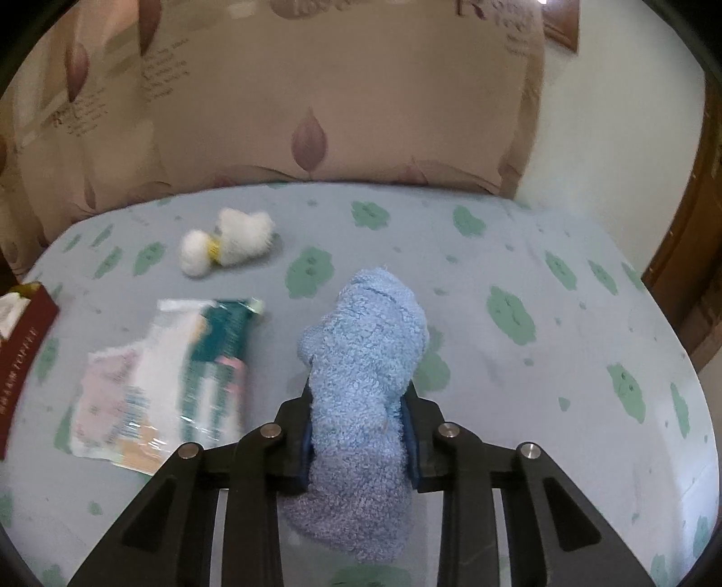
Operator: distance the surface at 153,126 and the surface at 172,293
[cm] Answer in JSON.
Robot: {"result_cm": 30.3}
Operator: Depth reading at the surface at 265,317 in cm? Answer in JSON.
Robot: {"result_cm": 20.6}
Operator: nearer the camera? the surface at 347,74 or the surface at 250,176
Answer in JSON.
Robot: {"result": "surface at 347,74"}
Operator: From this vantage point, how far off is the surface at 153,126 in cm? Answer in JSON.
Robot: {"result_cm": 27.0}
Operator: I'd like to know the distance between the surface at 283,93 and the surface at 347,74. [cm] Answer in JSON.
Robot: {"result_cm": 8.6}
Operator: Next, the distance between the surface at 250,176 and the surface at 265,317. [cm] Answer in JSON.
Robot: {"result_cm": 27.6}
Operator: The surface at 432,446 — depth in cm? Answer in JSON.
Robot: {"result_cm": 7.4}
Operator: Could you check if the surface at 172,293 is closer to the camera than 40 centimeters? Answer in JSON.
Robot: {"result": true}
